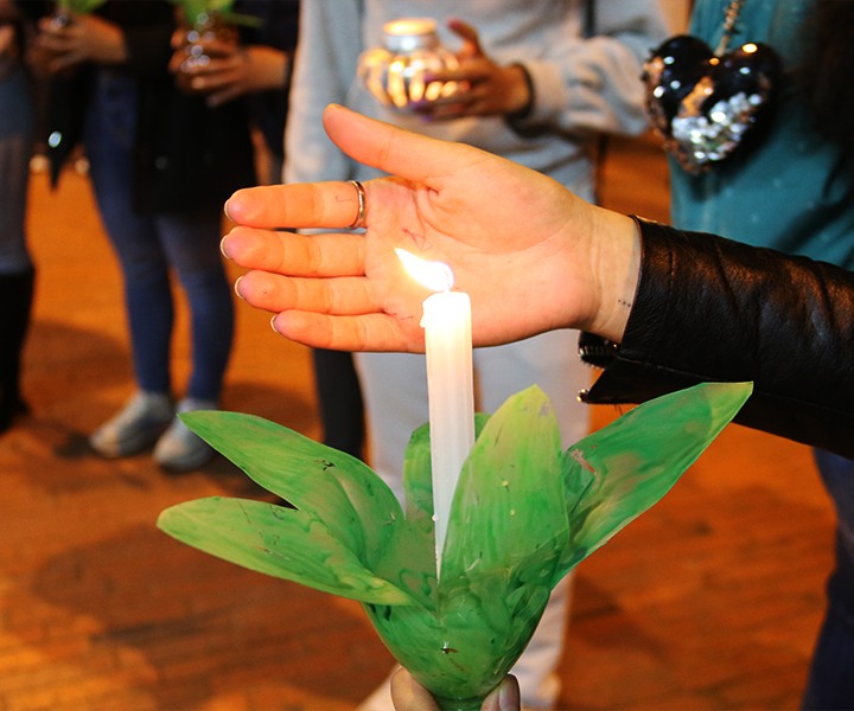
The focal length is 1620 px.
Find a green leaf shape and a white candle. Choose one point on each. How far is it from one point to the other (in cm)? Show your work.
Green leaf shape: pixel (484, 552), depth ≈ 76.8 cm
White candle: pixel (446, 384), depth ≈ 77.3 cm
Difference in the image plane ≈ 8.2 cm
Depth difference = 77.3 - 76.8 = 0.5 cm
Straight-line distance = sqrt(difference in the image plane^2 + depth difference^2) = sqrt(8.2^2 + 0.5^2) = 8.2 cm
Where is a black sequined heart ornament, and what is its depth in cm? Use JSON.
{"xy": [708, 97], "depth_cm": 107.1}
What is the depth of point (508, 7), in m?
1.344
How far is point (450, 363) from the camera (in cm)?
77.3
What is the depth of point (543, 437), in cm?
77.3
